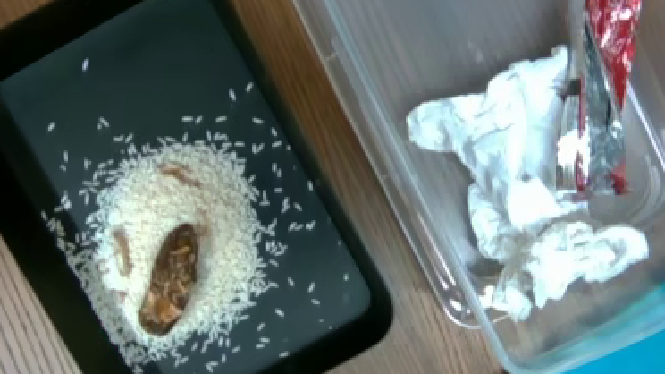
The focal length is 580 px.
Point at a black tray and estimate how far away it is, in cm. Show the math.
Pixel: (143, 24)
Edges: (26, 277), (295, 127)
Size in pixels = sqrt((295 - 26)^2 + (277 - 127)^2) = 308 px
Real size ≈ 19.3 cm
Distance = focal length * real size / size in pixels = 580 * 19.3 / 308 = 36.3 cm
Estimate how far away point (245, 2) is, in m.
0.371
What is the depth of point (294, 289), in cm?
38.6
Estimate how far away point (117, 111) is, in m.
0.371
